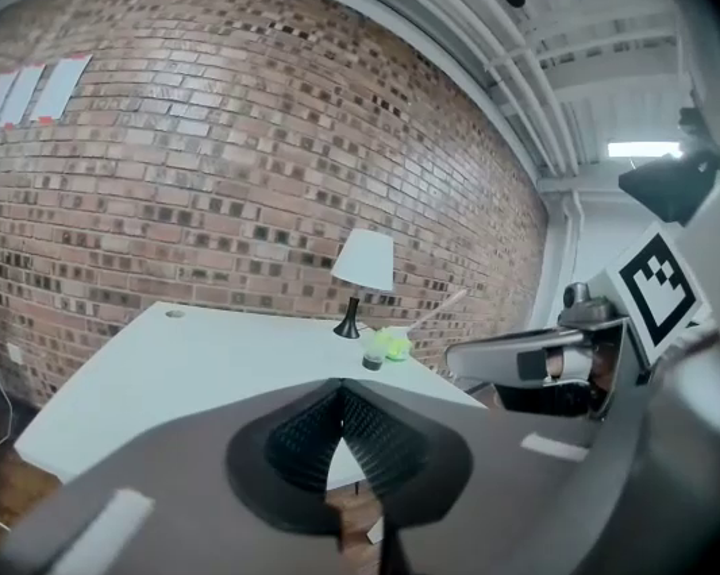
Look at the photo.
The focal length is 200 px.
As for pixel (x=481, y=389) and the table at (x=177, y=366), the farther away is pixel (x=481, y=389).
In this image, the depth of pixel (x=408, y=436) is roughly 6.1 cm.
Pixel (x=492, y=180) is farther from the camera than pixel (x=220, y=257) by 72.7 cm.
